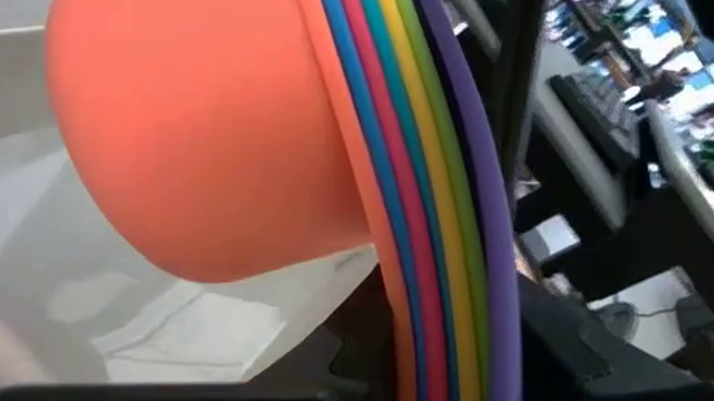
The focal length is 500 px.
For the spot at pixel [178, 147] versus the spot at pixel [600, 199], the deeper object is the spot at pixel [600, 199].
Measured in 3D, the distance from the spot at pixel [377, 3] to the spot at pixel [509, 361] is 1.9 inches.
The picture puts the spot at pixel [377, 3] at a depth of 2.5 inches.
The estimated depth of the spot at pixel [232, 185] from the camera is 3.2 inches.
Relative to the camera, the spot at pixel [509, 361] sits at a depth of 2.5 inches.
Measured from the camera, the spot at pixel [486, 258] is 2.6 inches away.
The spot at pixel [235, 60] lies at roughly 2.9 inches from the camera.
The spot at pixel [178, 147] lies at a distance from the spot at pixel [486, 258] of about 1.9 inches.
